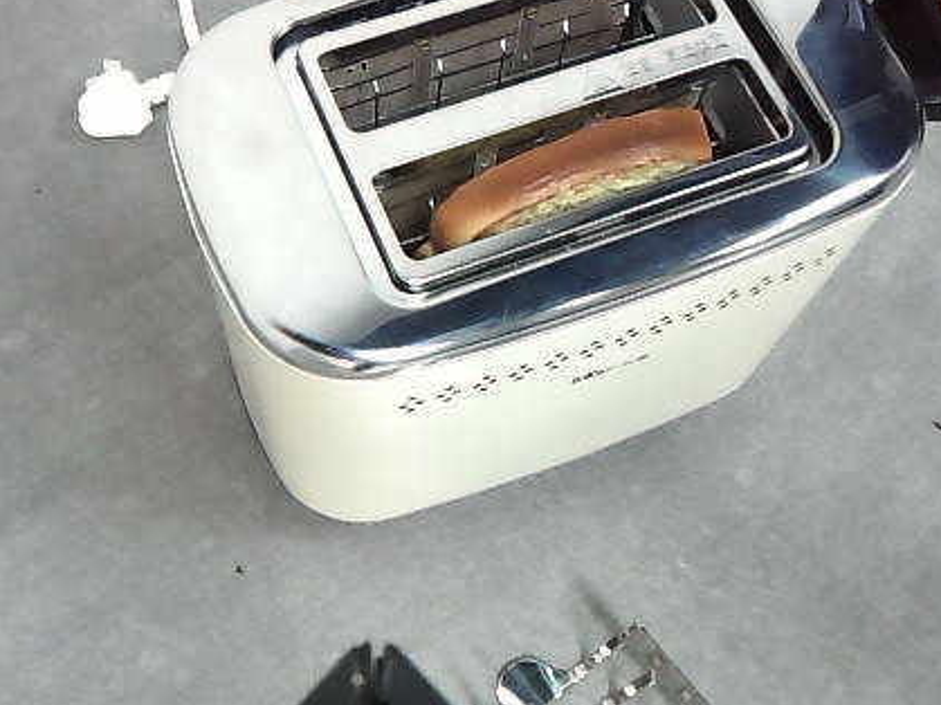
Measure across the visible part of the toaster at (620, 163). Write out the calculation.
Physical size ≈ 25.0 cm
Edge pixels: (217, 298), (903, 69)
Size in the image = √((903 − 217)² + (298 − 69)²) = 723 px
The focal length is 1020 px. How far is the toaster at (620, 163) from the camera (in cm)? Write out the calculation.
Depth = focal length × physical size / size in the image = 1020 × 25.0 / 723 = 35.3 cm
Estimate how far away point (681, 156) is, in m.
0.348
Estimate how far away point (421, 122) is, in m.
0.345
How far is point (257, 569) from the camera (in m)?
0.481
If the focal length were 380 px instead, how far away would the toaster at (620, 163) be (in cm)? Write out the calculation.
Depth = focal length × physical size / size in the image = 380 × 25.0 / 723 = 13.1 cm
